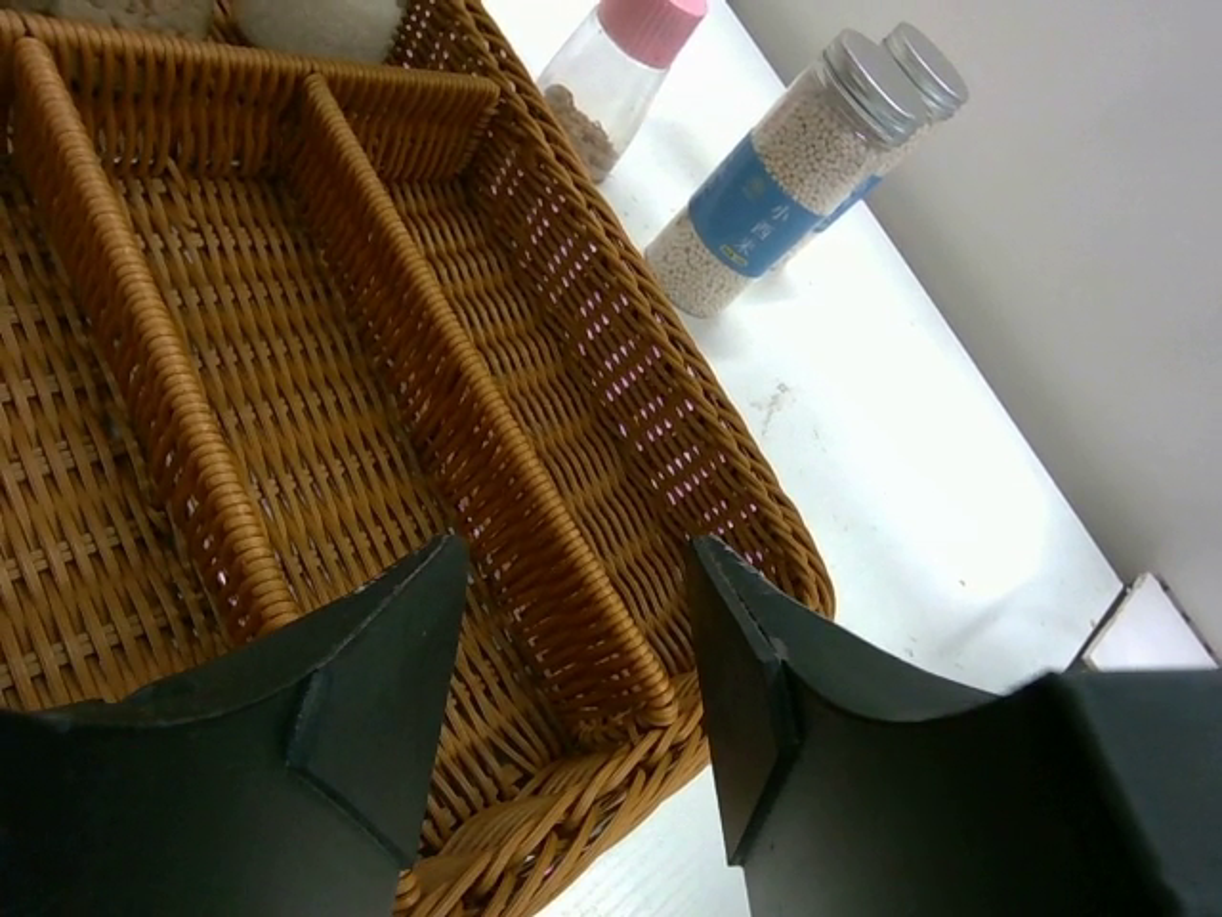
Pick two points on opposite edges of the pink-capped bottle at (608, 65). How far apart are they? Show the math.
Actual span ≈ 5.3 cm
Edge pixels: (568, 41), (656, 94)
Span in the image = √((656 − 568)² + (94 − 41)²) = 103 px
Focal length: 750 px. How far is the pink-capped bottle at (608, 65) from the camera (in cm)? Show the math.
Distance from the camera = focal length × actual span ÷ span in the image = 750 × 5.3 ÷ 103 = 38.6 cm
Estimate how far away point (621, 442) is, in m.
0.326
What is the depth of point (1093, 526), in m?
0.644
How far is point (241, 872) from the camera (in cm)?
6.6
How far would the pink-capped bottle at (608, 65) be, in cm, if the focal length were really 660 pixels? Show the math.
Distance from the camera = focal length × actual span ÷ span in the image = 660 × 5.3 ÷ 103 = 34.0 cm
